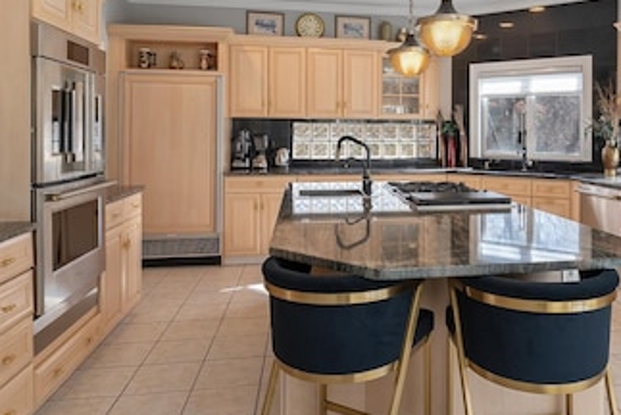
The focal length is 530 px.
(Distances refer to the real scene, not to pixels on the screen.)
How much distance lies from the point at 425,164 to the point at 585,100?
1.90m

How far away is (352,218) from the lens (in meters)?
2.31

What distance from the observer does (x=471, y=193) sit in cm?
280

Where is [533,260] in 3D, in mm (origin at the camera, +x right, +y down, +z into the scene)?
(647, 152, 1484)

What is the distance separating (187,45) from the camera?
5481mm

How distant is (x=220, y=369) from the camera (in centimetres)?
310

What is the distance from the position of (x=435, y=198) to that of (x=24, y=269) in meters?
1.80

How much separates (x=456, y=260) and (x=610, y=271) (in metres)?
0.50

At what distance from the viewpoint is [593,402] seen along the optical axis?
1.96m

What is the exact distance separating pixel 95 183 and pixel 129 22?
2998 millimetres

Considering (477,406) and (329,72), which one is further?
(329,72)

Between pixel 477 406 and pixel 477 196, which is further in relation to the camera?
pixel 477 196

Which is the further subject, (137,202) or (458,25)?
(137,202)

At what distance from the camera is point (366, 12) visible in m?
5.62

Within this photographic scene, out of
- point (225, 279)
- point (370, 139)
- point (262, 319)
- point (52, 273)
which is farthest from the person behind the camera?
point (370, 139)

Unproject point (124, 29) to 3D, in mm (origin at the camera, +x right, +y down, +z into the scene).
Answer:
(-1646, -1636, 5029)

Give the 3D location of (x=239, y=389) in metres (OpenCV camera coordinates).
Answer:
(-0.32, 0.88, 2.87)

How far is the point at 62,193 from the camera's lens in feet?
8.73

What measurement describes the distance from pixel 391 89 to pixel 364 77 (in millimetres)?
377

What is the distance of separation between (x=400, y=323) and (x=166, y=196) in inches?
151

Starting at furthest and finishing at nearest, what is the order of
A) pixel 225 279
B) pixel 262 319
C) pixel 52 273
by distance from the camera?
pixel 225 279
pixel 262 319
pixel 52 273

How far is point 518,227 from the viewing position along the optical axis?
1.99 metres

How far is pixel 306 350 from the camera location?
1647 millimetres
